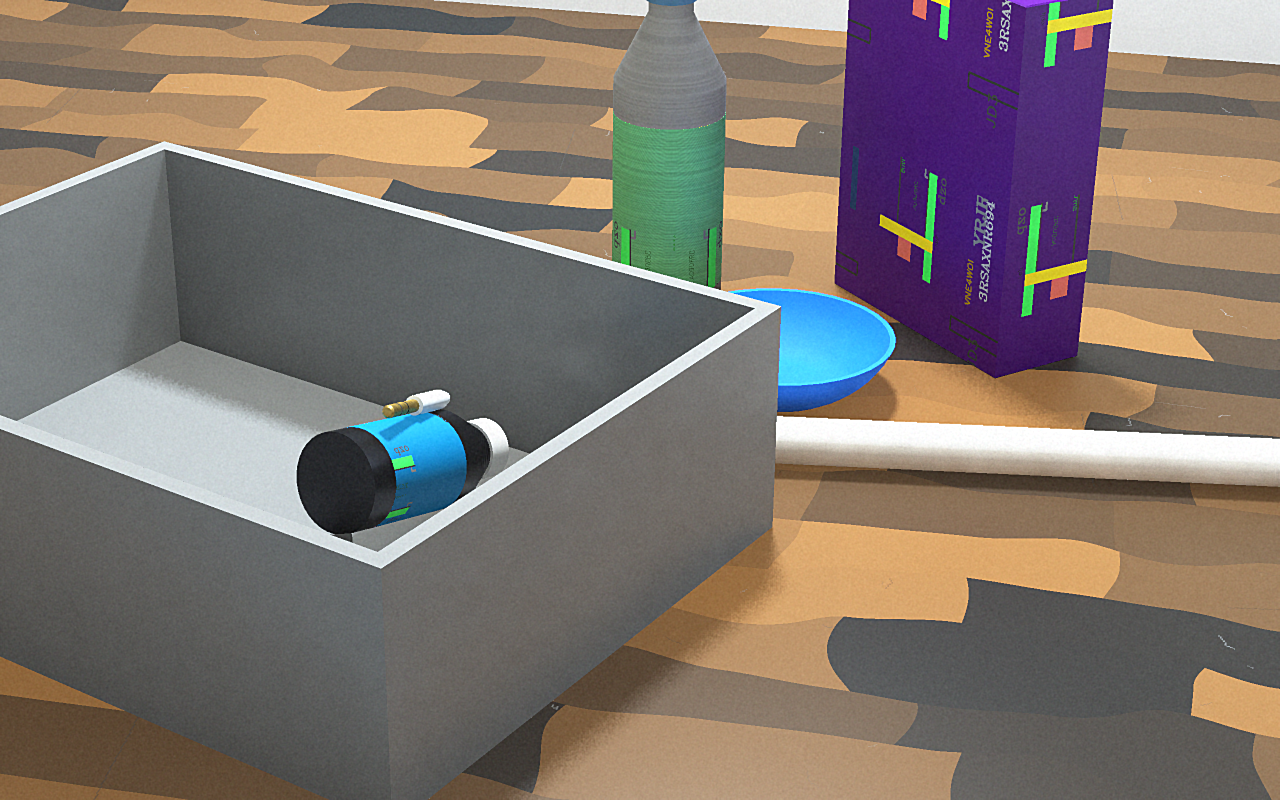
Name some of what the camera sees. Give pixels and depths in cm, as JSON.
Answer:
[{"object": "bottle", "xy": [396, 468], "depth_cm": 109.4}]

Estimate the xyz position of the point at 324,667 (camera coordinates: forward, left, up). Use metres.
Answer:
(0.928, 0.125, -0.106)

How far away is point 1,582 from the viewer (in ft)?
3.380

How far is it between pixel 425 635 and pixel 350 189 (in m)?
0.703

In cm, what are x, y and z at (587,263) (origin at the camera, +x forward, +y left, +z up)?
(115.9, 2.6, 6.8)

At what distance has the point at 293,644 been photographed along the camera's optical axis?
3.063ft

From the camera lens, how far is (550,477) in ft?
3.200

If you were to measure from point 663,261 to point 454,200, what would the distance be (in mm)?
239

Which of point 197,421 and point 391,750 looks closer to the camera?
point 391,750

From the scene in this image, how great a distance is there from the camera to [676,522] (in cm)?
108.0

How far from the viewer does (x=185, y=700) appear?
0.987 meters

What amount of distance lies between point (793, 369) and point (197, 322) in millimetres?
341

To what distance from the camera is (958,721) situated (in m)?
1.013

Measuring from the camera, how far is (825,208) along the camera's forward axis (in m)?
1.557

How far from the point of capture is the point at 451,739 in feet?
3.156

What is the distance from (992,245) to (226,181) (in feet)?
1.388

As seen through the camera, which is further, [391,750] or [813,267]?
[813,267]

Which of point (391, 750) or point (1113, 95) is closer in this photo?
point (391, 750)
